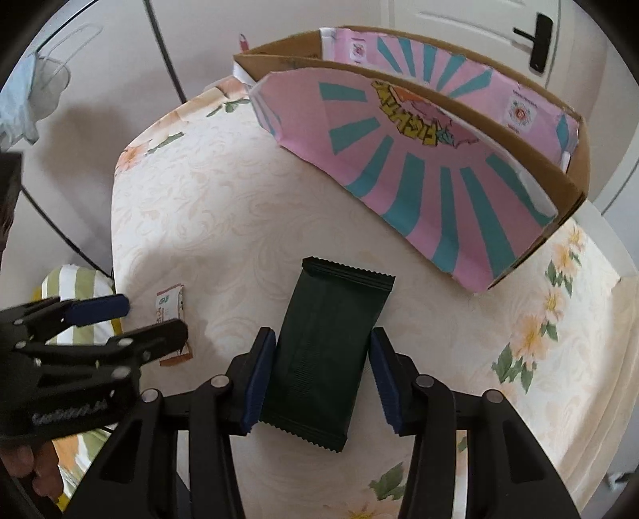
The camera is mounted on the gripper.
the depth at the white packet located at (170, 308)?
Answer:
14.6 cm
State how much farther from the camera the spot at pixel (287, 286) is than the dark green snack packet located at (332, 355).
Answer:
4.2 cm
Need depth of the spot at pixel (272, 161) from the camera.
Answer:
21.4 cm
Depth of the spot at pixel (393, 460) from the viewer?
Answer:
9.7 cm
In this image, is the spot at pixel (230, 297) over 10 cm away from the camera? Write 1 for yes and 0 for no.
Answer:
1
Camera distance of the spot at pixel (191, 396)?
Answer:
6.9 cm
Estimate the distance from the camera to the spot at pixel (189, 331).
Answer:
14.1 cm
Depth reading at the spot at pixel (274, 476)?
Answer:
9.8 cm
